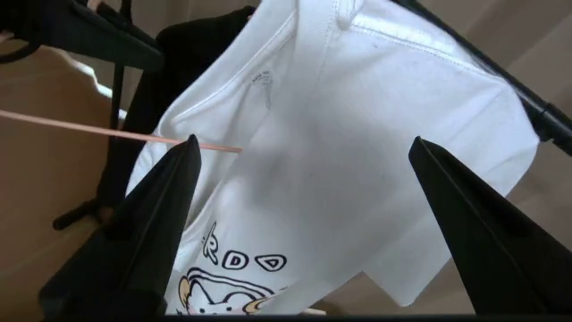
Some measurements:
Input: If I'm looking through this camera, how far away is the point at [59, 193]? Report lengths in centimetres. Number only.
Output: 113.1
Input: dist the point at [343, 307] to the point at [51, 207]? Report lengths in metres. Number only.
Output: 1.191
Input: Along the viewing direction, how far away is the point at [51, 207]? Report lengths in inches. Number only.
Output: 43.0
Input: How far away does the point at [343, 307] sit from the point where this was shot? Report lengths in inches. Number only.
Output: 45.3
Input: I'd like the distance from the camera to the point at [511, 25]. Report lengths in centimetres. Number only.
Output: 51.3
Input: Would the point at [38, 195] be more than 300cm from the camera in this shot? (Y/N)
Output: N
